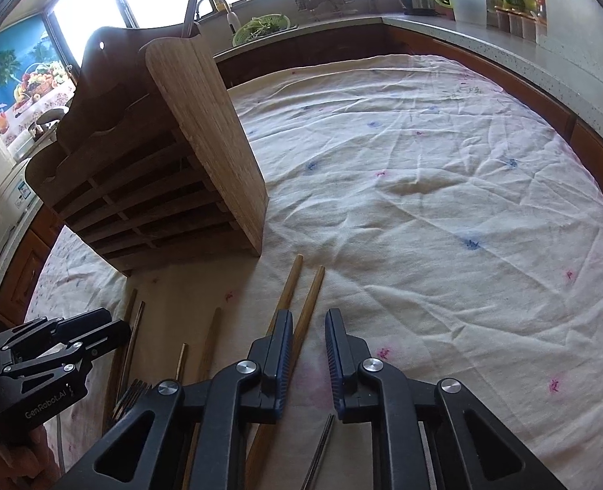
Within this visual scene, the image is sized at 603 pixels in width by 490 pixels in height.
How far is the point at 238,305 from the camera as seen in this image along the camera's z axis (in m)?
0.15

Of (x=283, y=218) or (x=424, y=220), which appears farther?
(x=283, y=218)

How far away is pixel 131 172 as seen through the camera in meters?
0.11

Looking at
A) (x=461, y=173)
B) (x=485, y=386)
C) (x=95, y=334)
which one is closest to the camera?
(x=485, y=386)

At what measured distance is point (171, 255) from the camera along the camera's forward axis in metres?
0.17

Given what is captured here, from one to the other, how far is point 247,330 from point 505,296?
0.14 m

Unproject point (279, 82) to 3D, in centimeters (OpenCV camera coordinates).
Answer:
(-3.5, -24.5, 33.5)

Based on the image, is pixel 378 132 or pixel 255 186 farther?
pixel 378 132

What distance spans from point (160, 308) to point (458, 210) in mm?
211

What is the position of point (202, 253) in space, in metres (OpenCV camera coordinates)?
(-0.067, 0.006, 0.166)

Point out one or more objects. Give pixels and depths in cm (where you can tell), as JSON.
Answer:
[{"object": "white flowered cloth", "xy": [427, 193], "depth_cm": 15.6}, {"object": "green colander", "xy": [260, 27]}, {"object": "fork", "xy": [129, 399]}]

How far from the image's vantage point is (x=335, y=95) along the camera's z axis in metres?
0.29

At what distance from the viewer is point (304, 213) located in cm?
17.5

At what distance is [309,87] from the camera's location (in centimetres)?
31.4

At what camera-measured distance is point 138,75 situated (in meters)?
0.07

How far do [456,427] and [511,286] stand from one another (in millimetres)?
97

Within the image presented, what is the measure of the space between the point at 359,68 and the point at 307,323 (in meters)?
0.37

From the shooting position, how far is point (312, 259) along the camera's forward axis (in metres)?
0.15
